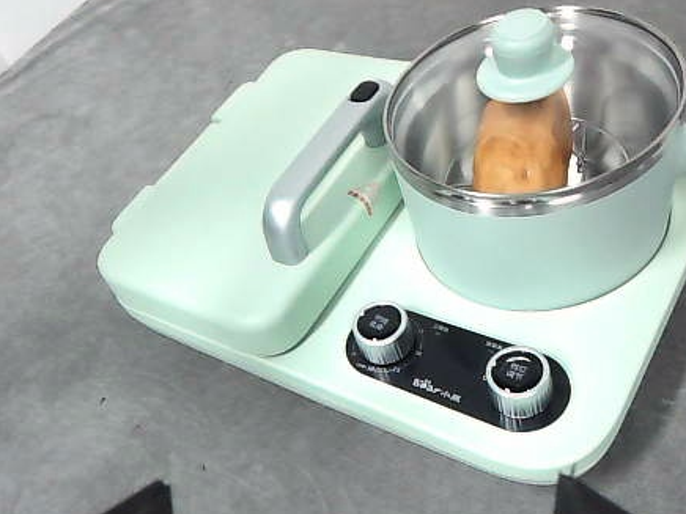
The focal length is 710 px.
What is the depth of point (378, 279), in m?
0.453
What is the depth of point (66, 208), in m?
0.685
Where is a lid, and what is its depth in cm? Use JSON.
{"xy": [188, 264], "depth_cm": 45.8}
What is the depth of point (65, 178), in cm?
71.5
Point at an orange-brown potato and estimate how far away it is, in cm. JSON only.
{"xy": [524, 139], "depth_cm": 37.2}
